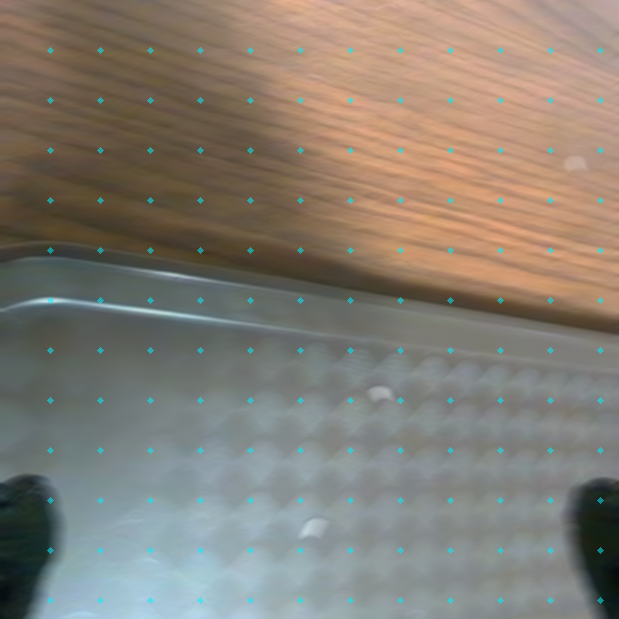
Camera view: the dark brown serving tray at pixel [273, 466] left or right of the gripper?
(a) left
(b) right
(a) left
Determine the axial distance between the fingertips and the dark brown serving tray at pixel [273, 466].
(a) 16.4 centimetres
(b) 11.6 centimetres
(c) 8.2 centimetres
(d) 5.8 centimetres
(c) 8.2 centimetres
